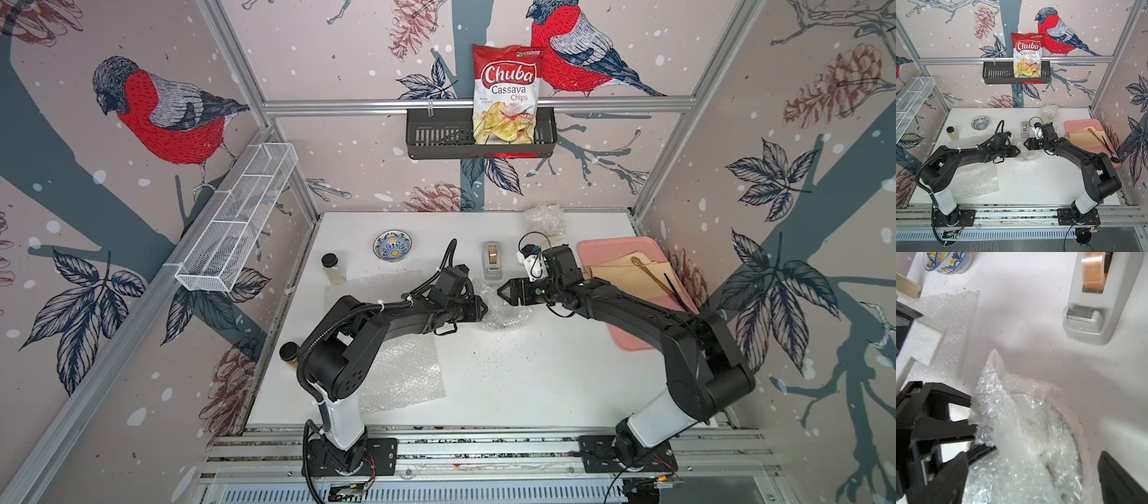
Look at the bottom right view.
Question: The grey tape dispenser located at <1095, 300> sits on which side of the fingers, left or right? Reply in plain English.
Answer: Relative to the end effector, the grey tape dispenser located at <1095, 300> falls on the right.

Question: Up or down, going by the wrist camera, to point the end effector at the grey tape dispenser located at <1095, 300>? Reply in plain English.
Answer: From the wrist cam's viewpoint, getting the tool on the grey tape dispenser located at <1095, 300> means going up.

